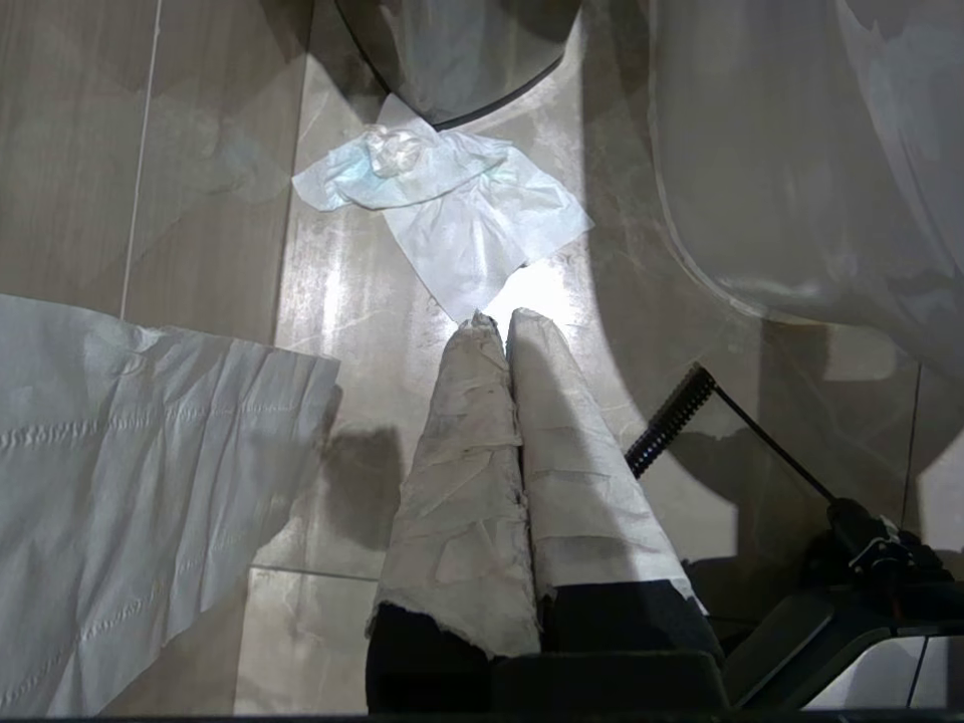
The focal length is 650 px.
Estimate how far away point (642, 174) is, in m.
0.63
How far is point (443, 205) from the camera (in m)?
0.61
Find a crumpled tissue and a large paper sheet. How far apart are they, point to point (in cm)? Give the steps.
Crumpled tissue: pixel (450, 197), depth ≈ 61.1 cm
Large paper sheet: pixel (29, 483), depth ≈ 11.9 cm
Difference across the image ≈ 20.7 cm
Depth difference = 61.1 − 11.9 = 49.2 cm
Straight-line distance = √(difference across the image² + depth difference²) = √(20.7² + 49.2²) = 53.4 cm
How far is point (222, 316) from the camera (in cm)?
48.9
